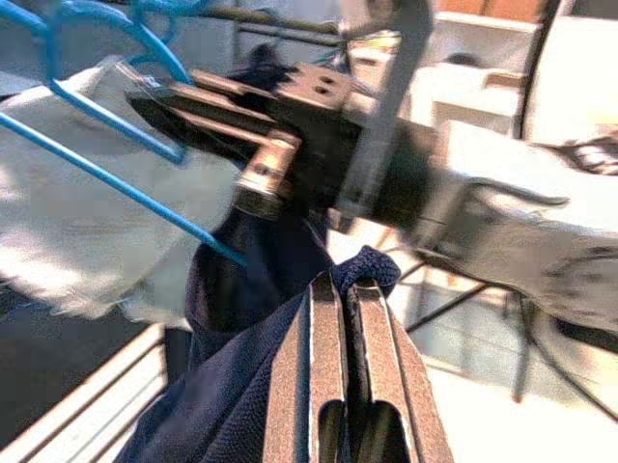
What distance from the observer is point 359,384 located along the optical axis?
7.2cm

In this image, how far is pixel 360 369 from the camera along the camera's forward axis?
0.074m

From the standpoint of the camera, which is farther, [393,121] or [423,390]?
[393,121]

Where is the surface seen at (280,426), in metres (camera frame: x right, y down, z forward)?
(-0.006, 0.032, 0.063)

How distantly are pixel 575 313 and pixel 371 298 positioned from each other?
5.46 inches

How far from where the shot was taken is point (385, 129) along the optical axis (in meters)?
0.145

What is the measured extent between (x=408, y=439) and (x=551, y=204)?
12.4 cm

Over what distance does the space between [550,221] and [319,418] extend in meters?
0.127

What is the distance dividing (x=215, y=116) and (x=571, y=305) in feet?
0.577

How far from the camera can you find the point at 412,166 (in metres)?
0.158

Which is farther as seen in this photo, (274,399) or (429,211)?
(429,211)

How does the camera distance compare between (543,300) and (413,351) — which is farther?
(543,300)

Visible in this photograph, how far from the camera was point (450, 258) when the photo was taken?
0.587ft

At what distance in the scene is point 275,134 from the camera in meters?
0.156

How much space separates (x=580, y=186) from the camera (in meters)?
0.158

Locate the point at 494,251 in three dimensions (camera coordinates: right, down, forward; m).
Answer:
(0.076, 0.010, 0.166)

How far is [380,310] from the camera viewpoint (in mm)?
85

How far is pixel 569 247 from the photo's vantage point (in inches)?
6.07

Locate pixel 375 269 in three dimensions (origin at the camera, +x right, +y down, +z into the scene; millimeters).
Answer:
(15, 11, 101)

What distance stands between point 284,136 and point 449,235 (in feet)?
0.268
